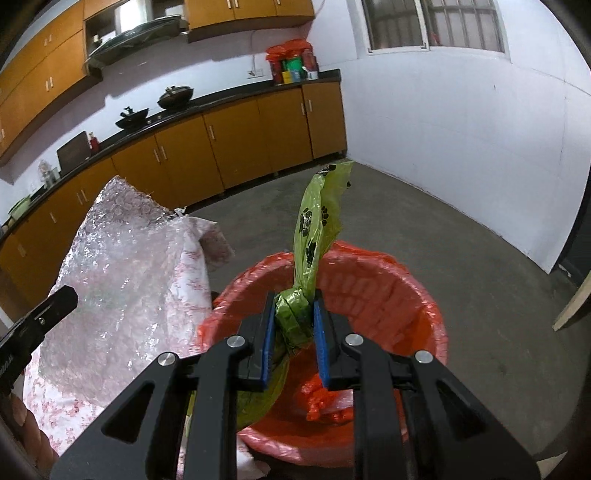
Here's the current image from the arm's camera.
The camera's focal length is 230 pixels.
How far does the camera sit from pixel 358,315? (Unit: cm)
~36.1 centimetres
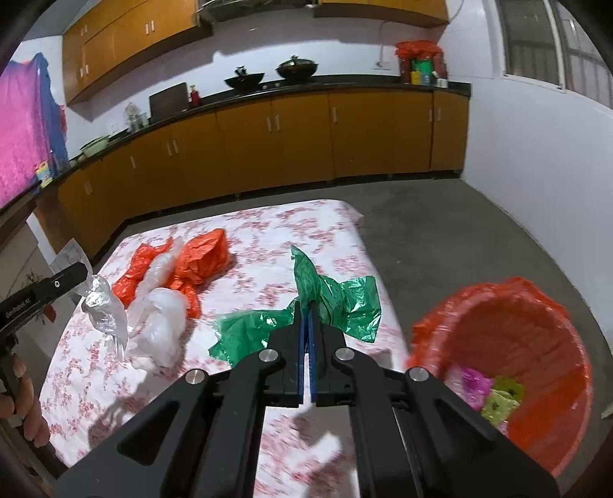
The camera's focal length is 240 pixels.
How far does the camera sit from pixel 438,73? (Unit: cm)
~134.0 centimetres
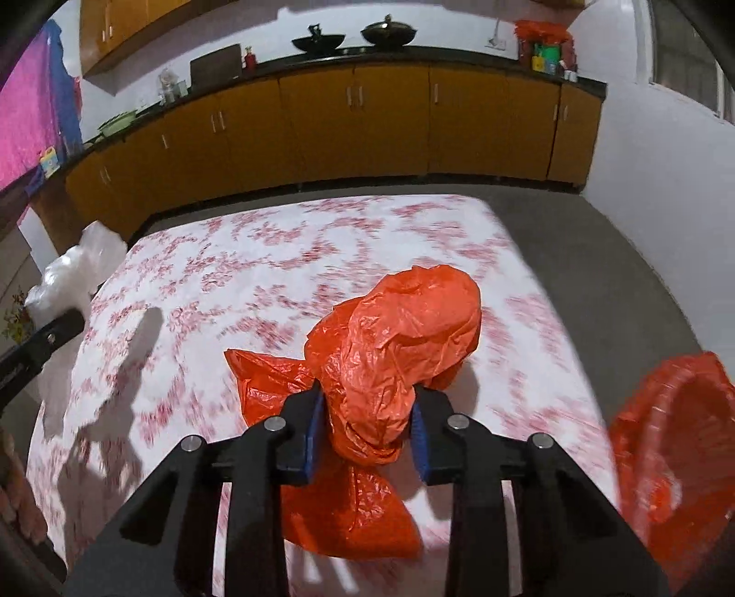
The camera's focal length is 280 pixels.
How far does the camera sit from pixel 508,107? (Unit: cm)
~112.4 centimetres
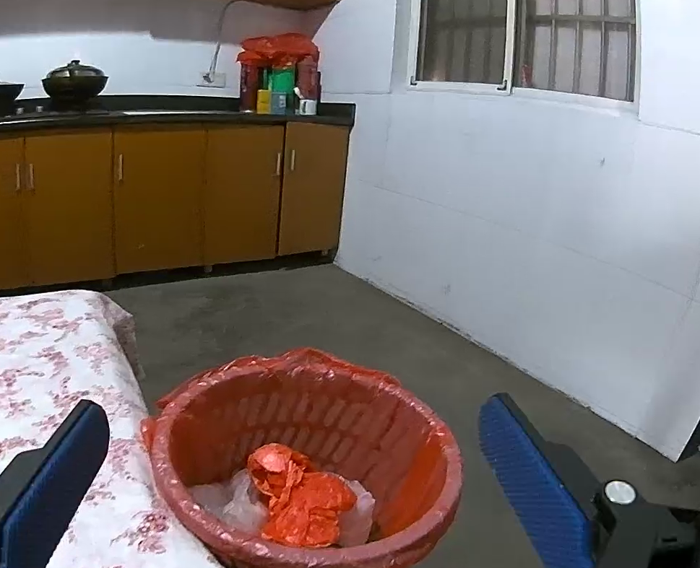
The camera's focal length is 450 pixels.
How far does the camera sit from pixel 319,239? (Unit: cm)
~231.4 centimetres
